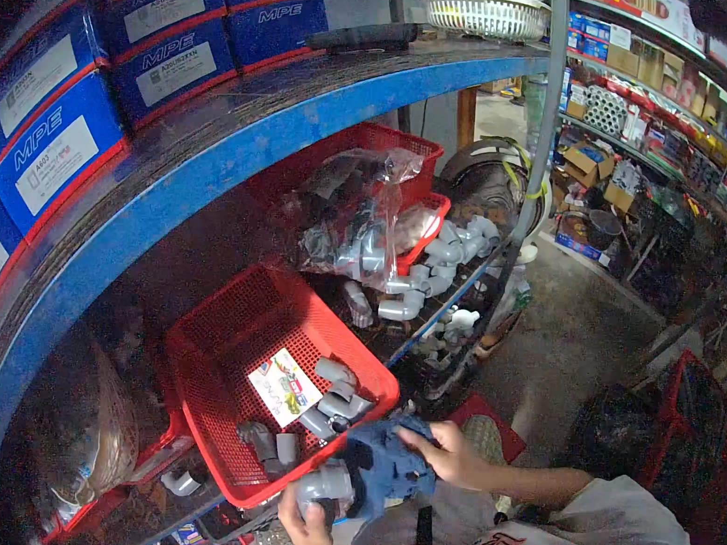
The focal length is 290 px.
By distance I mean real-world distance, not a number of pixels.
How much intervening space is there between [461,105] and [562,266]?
1.896 meters

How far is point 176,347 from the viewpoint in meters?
0.443

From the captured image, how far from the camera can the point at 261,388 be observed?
17.48 inches

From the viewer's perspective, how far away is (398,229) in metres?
0.563

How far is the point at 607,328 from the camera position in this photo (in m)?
1.297

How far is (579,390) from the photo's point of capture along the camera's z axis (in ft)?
3.539

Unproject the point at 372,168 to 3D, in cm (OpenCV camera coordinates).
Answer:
(1.3, -15.7, 41.3)

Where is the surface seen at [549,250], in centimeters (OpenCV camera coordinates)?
(131.5, -16.7, 171.4)

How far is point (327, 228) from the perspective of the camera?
375mm

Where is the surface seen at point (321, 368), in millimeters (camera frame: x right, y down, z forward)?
(-72, 162, 461)

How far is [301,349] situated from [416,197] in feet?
1.233

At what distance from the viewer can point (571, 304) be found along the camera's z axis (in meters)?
1.474

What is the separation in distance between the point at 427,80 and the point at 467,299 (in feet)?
2.378

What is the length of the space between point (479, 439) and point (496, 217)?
0.554 meters

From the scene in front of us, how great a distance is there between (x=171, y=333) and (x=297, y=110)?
19.17 inches

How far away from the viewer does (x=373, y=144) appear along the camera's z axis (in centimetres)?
53.0

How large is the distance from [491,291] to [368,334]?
1.451 ft

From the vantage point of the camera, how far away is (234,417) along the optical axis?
1.352 ft
